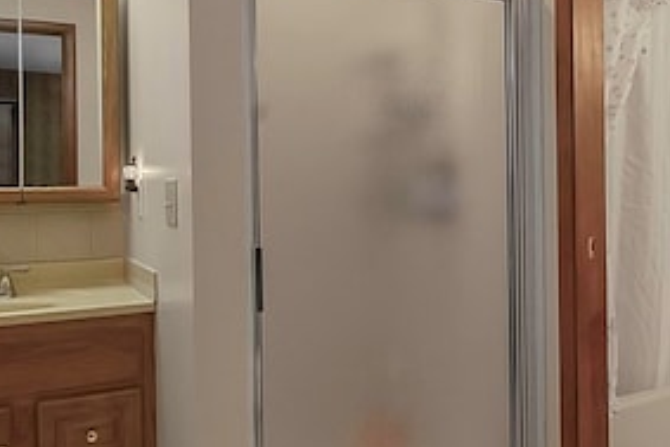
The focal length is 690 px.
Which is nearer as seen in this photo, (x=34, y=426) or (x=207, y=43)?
(x=207, y=43)

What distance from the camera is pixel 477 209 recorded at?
212cm

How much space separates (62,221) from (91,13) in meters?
0.74

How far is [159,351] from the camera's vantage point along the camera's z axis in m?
2.10

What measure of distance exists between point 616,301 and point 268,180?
1.68 metres

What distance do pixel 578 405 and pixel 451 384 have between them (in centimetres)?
40

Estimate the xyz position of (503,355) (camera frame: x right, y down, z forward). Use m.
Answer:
(0.55, 0.43, 2.19)

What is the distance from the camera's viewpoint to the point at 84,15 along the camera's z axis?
2.49 m

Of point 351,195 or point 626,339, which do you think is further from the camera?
point 626,339

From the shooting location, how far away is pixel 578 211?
2038 mm

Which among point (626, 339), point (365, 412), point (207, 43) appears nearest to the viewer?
point (207, 43)

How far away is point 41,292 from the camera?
8.16 ft

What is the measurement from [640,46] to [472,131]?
107 centimetres

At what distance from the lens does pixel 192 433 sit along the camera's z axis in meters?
1.73

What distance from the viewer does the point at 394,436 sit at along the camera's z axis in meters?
2.04

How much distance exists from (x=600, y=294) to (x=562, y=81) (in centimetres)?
68

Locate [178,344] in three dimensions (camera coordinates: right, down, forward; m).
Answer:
(-0.40, 0.31, 1.86)

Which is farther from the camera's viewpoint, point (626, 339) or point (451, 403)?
point (626, 339)

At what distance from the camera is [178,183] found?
1805 millimetres

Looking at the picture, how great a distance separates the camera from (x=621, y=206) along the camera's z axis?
8.93ft

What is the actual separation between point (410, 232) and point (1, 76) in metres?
1.48

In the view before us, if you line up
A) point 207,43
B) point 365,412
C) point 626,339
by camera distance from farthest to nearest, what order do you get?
point 626,339
point 365,412
point 207,43

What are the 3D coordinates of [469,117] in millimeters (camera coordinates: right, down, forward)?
(426, -332, 2099)
